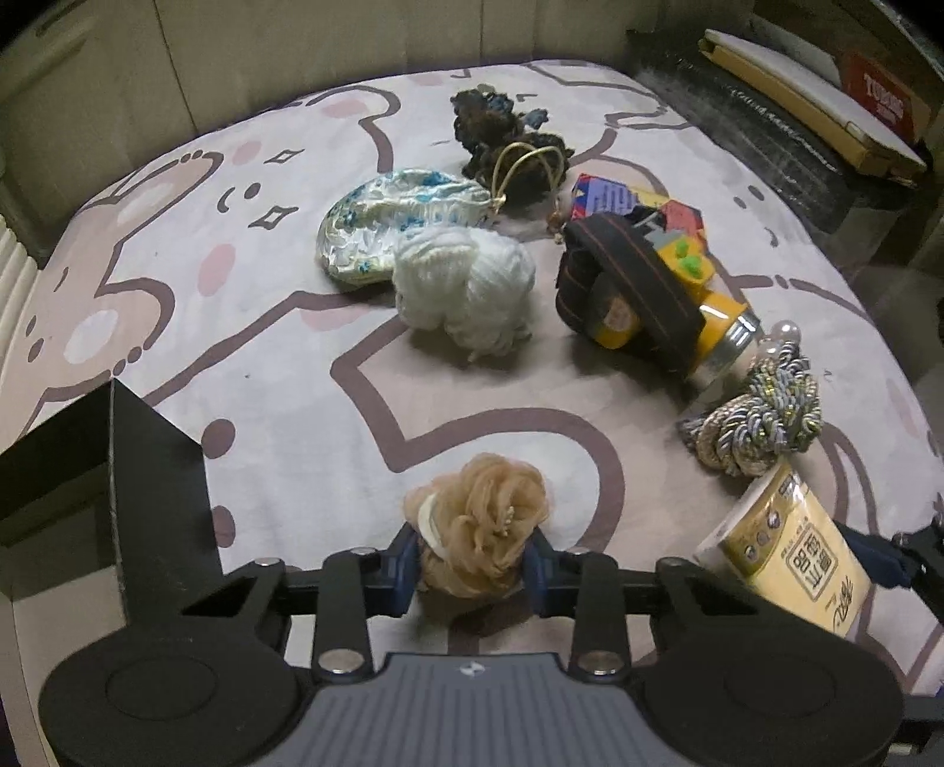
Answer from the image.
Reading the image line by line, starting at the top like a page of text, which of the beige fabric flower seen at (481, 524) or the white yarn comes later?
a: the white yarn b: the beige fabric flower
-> b
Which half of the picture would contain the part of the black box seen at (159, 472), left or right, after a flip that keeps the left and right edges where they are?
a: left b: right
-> a
